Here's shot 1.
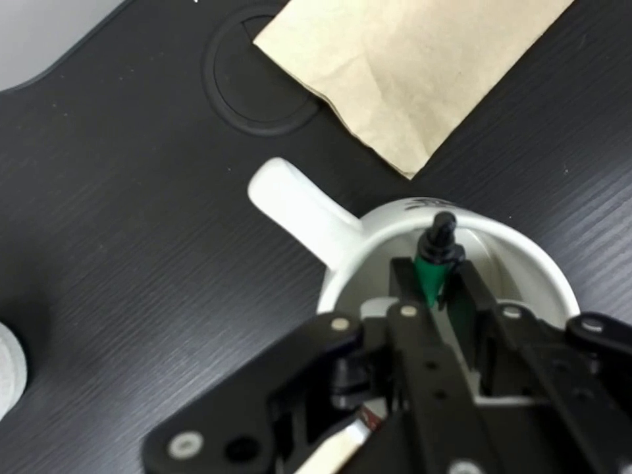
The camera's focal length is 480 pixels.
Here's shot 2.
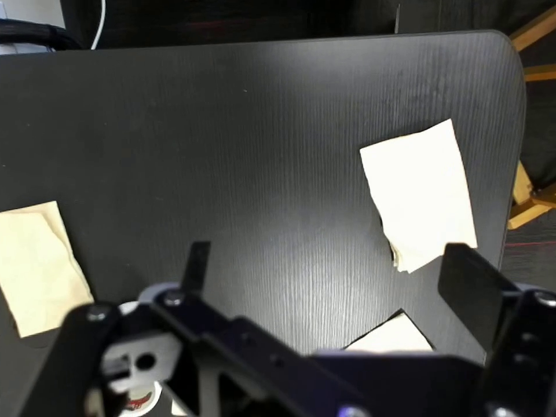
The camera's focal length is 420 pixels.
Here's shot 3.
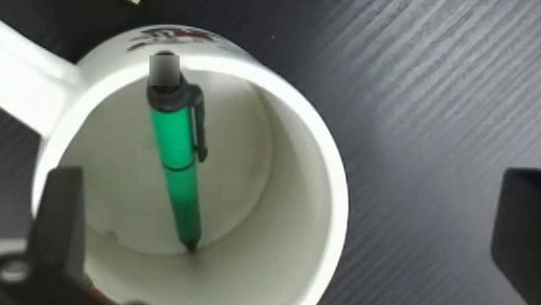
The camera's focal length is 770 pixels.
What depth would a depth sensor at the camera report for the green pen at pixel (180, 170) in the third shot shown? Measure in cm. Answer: 23.2
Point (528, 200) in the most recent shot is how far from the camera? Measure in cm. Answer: 15.7
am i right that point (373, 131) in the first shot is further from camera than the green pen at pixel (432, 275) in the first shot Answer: yep
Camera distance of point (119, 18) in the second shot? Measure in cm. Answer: 123.6
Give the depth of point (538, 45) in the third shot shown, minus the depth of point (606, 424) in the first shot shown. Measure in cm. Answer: 26.1
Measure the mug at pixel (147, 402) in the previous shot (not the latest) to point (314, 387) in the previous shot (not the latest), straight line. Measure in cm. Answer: 47.5
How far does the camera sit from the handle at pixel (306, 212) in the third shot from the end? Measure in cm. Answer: 16.8
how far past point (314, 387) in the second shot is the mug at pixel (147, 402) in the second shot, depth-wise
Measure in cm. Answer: 40.5
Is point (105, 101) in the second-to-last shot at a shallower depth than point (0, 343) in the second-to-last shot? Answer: yep
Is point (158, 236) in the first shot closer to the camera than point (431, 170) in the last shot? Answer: yep
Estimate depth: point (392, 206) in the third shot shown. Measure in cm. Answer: 33.8
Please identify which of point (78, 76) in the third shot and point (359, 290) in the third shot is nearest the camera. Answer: point (78, 76) in the third shot
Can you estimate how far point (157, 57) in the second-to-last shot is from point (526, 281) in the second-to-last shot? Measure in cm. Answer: 157.7
